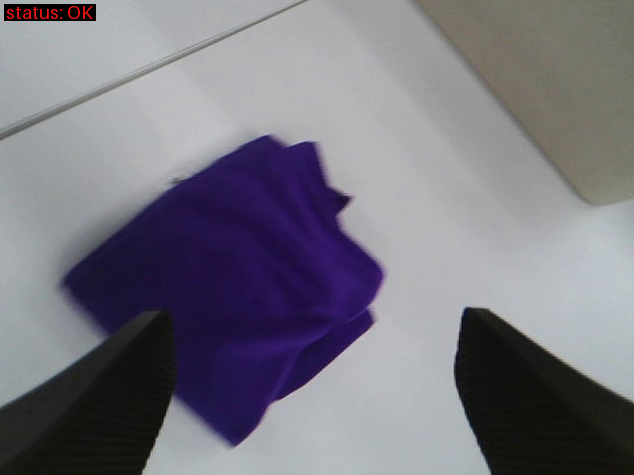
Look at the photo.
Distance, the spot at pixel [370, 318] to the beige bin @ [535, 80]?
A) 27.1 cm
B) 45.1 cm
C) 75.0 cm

A)

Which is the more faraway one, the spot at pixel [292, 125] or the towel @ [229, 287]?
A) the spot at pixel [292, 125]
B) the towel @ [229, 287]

A)

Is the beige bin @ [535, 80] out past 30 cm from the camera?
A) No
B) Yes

B)

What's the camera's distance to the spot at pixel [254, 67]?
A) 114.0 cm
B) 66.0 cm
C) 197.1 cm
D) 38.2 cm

D)

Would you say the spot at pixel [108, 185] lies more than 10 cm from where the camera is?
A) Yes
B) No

A)

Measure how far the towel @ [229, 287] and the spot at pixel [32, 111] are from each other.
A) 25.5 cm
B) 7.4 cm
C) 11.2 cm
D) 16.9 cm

D)

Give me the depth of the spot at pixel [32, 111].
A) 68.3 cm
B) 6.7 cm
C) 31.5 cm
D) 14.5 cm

C)

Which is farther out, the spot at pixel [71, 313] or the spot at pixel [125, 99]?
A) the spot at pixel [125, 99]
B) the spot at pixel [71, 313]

A)

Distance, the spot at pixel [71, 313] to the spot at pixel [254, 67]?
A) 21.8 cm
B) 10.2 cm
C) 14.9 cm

A)

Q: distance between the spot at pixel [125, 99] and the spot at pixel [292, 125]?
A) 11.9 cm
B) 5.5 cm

A)

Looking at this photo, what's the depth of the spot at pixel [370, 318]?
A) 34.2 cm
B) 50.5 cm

A)

